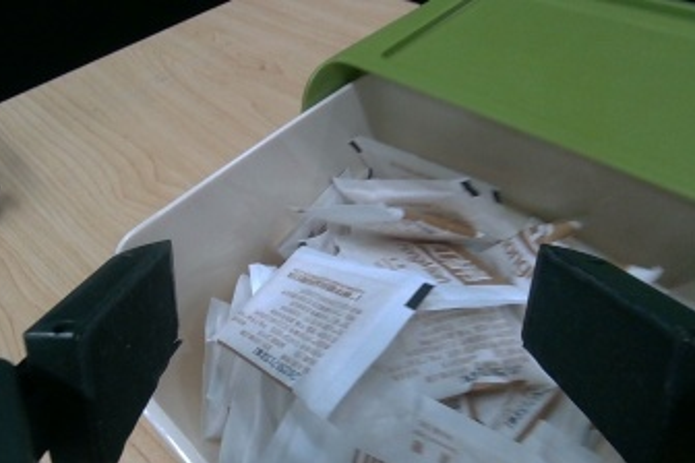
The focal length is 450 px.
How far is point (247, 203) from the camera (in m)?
0.167
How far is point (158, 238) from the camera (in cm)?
14.3
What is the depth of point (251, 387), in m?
0.141
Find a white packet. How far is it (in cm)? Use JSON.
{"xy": [319, 323], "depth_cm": 13.9}
